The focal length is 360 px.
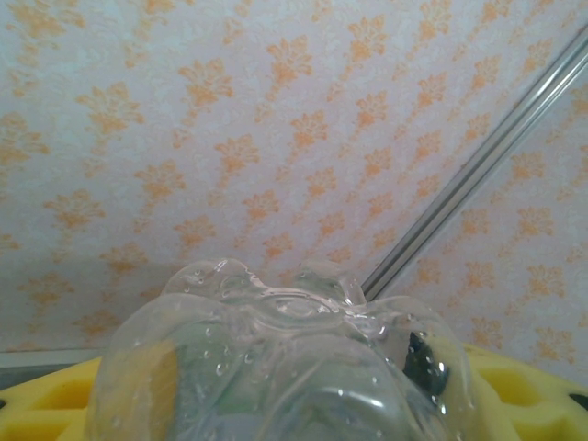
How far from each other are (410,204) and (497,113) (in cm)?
20.0

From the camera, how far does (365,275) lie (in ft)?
2.431

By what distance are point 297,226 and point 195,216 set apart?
165 mm

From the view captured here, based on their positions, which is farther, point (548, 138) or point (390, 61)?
point (548, 138)

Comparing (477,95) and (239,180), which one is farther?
(477,95)

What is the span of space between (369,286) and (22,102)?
63.6 cm

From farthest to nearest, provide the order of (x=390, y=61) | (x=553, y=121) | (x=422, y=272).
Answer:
(x=422, y=272) > (x=553, y=121) > (x=390, y=61)

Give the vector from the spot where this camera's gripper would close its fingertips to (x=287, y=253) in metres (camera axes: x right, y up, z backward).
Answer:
(-0.005, -0.017, -0.500)

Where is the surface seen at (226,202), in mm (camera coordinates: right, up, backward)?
(-82, 25, -474)

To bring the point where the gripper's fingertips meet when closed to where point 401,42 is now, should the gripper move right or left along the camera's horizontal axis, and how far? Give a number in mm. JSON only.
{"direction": "right", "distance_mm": 132}

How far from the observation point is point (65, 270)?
0.434m

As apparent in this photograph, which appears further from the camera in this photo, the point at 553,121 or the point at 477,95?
the point at 553,121

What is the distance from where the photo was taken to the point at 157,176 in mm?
408

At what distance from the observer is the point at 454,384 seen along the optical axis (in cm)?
6.8

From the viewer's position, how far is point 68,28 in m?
0.290

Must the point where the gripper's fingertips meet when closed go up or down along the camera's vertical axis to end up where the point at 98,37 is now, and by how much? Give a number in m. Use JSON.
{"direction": "up", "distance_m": 0.190}

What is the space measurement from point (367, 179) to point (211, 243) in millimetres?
255

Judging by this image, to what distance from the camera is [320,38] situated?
38.3cm

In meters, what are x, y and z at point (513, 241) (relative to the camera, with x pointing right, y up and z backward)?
(0.366, -0.032, -0.586)

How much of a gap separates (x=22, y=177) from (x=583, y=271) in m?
0.707

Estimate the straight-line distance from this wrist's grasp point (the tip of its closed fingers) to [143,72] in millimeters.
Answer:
326

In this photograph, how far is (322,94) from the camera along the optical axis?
0.429 meters

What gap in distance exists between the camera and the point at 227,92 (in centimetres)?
38.0

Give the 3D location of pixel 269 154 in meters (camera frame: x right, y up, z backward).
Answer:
(-0.025, 0.084, -0.454)

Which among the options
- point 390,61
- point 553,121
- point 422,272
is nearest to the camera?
point 390,61

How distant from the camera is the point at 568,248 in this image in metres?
0.529

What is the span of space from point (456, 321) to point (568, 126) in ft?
1.181
